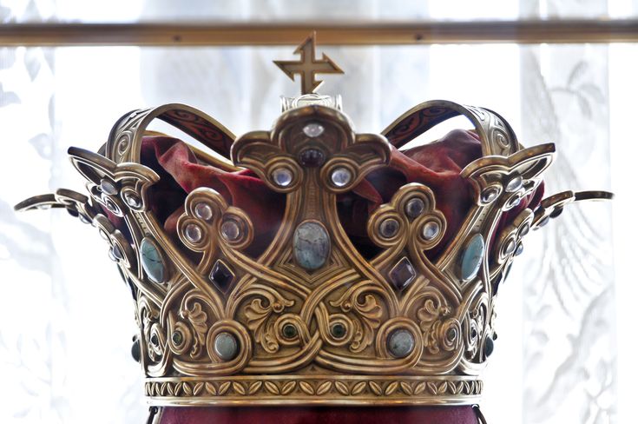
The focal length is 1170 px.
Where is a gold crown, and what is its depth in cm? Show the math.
Position in the image: (311, 264)
Endpoints: (20, 208), (606, 195)
Size in pixels = √((606 − 20)² + (208 − 195)²) = 586 px
Real size ≈ 32.3 cm
Distance from the camera = focal length × real size / size in pixels = 1170 × 32.3 / 586 = 64.5 cm
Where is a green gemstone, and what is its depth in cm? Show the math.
Position in the image: (311, 245)
Endpoints: (310, 221), (312, 269)
Size in pixels = √((312 − 310)² + (269 − 221)²) = 48 px
Real size ≈ 2.6 cm
Distance from the camera = focal length × real size / size in pixels = 1170 × 2.6 / 48 = 63.4 cm
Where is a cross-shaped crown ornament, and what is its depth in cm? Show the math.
Position in the image: (308, 65)
Endpoints: (272, 61), (342, 73)
Size in pixels = √((342 − 272)² + (73 − 61)²) = 71 px
Real size ≈ 4.4 cm
Distance from the camera = focal length × real size / size in pixels = 1170 × 4.4 / 71 = 72.5 cm
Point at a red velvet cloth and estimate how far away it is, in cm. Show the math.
Position in the image: (350, 206)
Endpoints: (152, 188), (541, 192)
Size in pixels = √((541 − 152)² + (192 − 188)²) = 389 px
Real size ≈ 21.6 cm
Distance from the camera = focal length × real size / size in pixels = 1170 × 21.6 / 389 = 65.0 cm
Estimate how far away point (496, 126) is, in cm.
66.4
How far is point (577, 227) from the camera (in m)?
0.960
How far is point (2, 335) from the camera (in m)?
0.964
